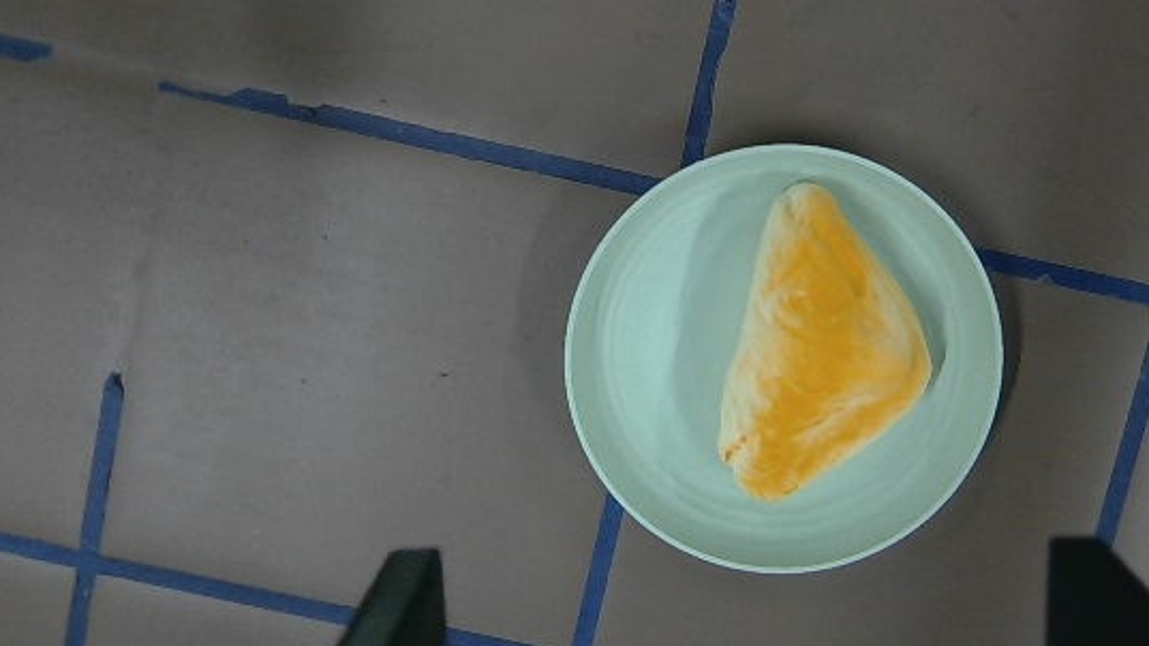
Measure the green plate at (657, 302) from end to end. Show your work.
True size: about 20.1 cm
Edge pixels: (565, 359), (1000, 359)
Apparent size = 1000 - 565 = 435 px
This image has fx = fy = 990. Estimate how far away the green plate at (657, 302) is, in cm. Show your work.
Depth = focal length * true size / apparent size = 990 * 20.1 / 435 = 45.7 cm
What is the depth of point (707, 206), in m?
0.46
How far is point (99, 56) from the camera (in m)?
0.46
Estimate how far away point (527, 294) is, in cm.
47.1
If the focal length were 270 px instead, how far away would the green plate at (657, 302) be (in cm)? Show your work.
Depth = focal length * true size / apparent size = 270 * 20.1 / 435 = 12.5 cm
